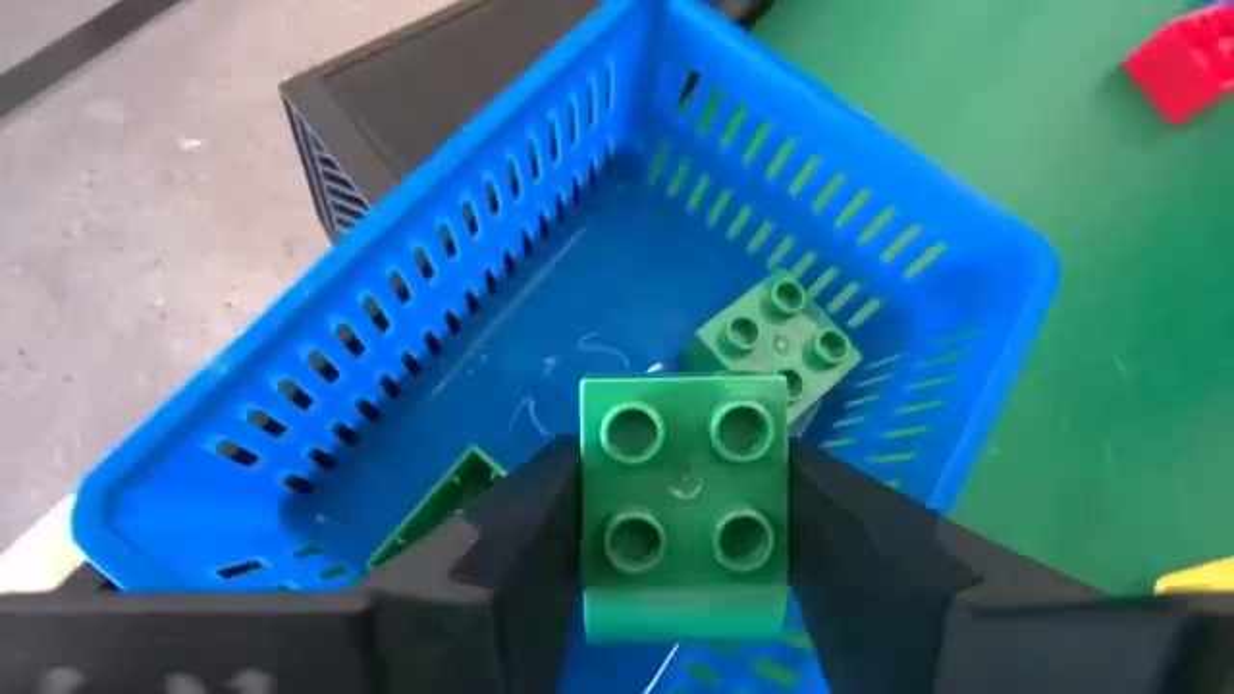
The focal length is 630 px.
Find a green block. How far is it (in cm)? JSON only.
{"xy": [683, 558], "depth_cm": 9.4}
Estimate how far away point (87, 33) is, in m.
1.099
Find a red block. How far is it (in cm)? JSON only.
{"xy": [1180, 66], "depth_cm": 21.8}
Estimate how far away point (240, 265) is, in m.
0.990
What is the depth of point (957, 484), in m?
0.109
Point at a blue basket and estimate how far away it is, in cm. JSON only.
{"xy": [666, 170], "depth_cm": 16.9}
